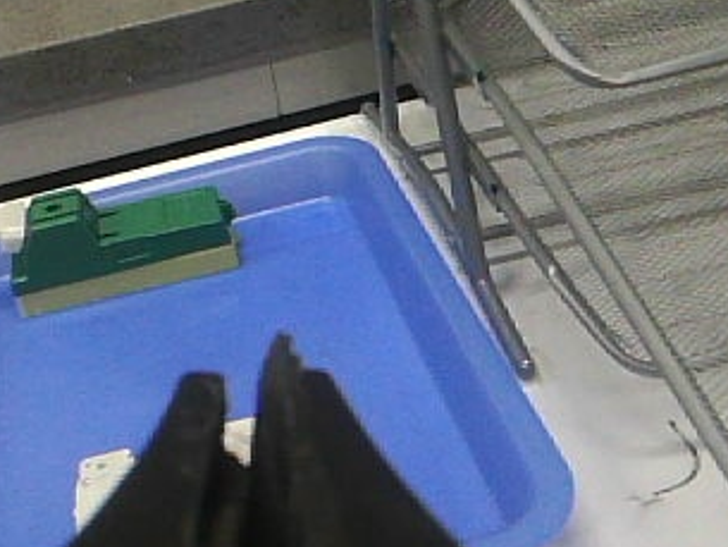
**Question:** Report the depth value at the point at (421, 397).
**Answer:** 51.0 cm

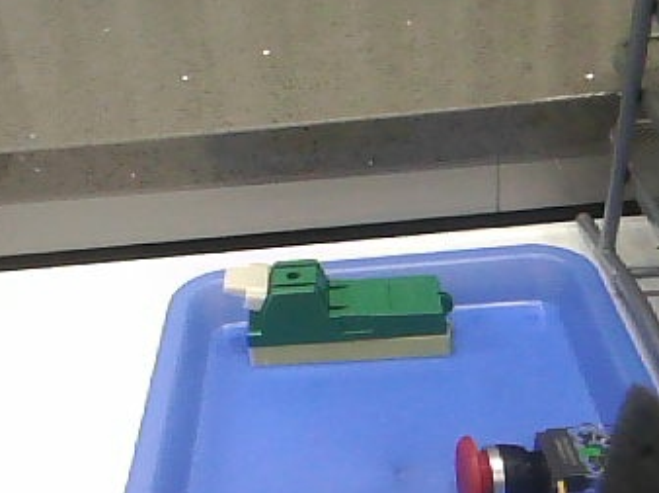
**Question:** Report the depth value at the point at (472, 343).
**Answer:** 56.4 cm

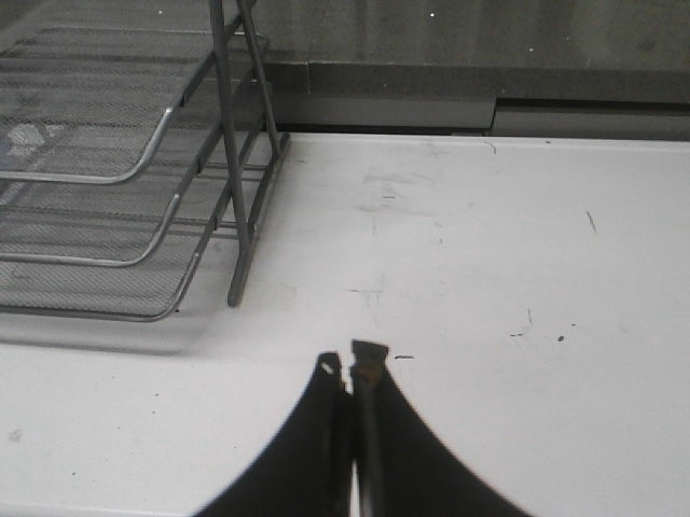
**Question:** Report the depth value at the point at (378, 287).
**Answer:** 46.2 cm

